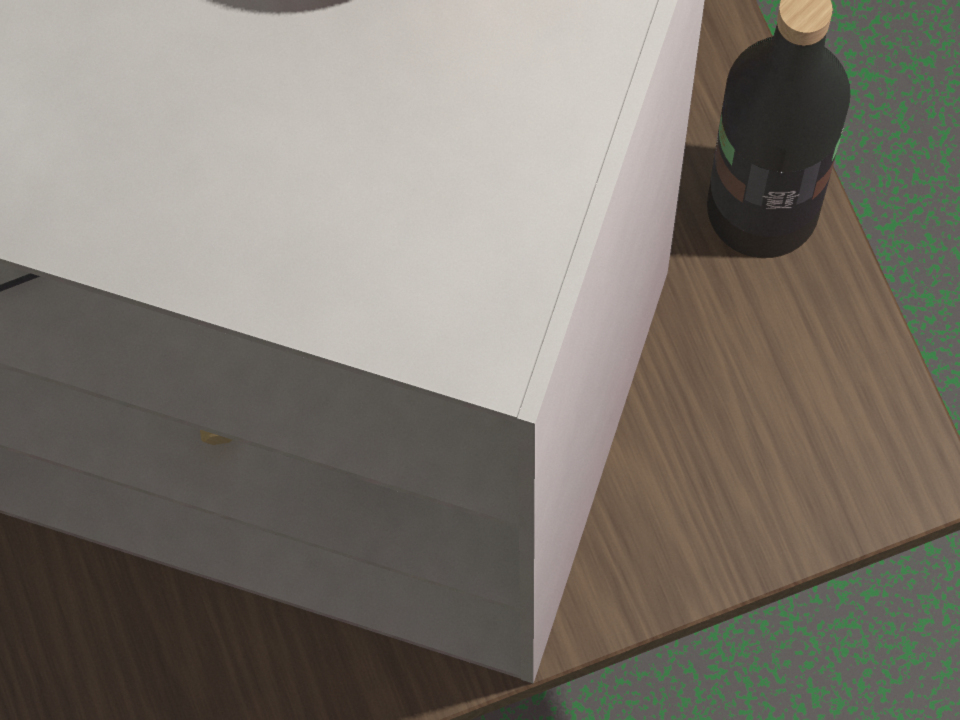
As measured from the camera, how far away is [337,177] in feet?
4.163

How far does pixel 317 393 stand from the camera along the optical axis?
1.427 metres

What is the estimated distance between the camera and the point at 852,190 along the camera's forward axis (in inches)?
100.59

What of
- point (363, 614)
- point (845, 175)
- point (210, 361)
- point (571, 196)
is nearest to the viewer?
point (571, 196)

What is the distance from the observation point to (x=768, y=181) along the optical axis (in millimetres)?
1719

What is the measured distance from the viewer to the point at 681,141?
1601 millimetres

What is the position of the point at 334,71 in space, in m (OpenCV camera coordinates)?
(-0.068, -0.134, 1.286)

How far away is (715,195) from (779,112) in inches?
6.49

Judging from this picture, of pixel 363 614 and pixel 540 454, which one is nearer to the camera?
pixel 540 454

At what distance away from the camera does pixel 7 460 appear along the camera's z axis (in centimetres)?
179.9

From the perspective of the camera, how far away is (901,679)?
2.408 metres

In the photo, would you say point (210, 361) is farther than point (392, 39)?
Yes

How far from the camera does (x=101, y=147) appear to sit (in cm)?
127.6

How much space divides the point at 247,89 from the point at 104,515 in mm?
568

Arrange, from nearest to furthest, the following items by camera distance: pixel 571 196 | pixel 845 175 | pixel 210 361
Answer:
pixel 571 196
pixel 210 361
pixel 845 175

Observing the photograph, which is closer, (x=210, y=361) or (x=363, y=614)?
(x=210, y=361)

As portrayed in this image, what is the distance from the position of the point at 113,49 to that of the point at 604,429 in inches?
20.02

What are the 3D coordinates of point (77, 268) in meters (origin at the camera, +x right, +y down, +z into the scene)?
(-0.183, -0.042, 1.257)

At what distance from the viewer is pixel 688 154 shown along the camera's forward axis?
6.132 feet

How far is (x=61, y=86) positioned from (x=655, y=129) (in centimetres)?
30.3

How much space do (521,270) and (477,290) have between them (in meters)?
0.022

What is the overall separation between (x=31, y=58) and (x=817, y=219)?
698 mm

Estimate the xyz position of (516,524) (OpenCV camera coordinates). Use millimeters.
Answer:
(19, 84, 1404)
